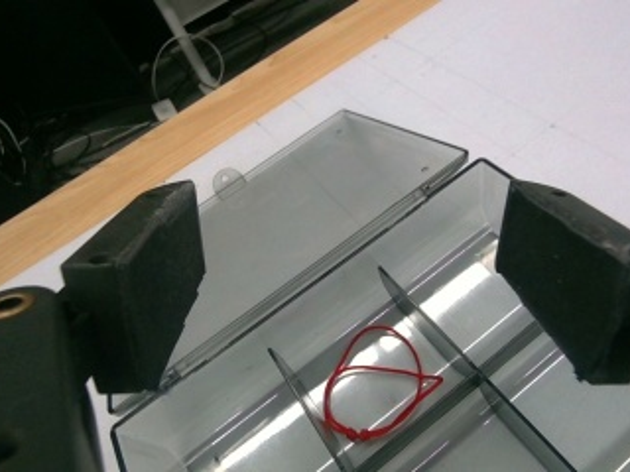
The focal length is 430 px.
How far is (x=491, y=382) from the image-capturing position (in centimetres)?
16.5

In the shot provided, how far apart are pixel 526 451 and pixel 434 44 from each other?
25.3 cm

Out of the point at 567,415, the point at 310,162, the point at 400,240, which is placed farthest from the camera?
the point at 310,162

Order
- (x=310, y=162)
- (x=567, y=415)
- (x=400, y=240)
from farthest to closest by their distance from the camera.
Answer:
(x=310, y=162)
(x=400, y=240)
(x=567, y=415)

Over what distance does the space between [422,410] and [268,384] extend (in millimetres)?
72

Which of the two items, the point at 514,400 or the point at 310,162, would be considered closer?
the point at 514,400

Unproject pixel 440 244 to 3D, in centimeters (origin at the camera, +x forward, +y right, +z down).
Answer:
(21.0, 6.2, 0.4)

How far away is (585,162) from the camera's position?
0.678 feet

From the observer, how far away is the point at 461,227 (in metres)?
0.211

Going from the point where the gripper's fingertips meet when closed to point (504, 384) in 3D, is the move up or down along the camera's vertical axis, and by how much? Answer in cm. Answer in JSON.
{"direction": "down", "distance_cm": 6.4}

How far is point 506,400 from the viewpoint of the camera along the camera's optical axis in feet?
0.520

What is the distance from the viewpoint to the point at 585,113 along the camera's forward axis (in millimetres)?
222

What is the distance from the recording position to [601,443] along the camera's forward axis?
5.79 inches

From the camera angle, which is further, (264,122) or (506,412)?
(264,122)

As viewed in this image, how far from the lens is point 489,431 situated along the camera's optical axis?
16.1 cm

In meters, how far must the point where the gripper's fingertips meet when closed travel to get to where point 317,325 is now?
0.111

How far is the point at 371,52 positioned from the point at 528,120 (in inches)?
5.15

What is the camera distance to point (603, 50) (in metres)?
0.239

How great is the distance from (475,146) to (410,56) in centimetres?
9.8

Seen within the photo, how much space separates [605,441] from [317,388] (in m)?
0.111

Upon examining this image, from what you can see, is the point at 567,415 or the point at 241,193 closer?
the point at 567,415

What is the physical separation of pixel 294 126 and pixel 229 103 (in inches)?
3.31

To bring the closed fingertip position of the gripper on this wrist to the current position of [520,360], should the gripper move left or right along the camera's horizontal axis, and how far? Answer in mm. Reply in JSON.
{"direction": "right", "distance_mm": 75}

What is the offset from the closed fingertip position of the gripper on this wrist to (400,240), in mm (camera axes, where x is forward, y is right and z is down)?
(110, 36, 7)

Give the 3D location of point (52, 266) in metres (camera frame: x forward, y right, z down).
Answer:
(0.327, -0.198, 0.023)

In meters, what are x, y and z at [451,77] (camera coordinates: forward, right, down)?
(0.269, 0.087, -0.101)

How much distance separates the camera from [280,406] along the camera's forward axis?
0.639ft
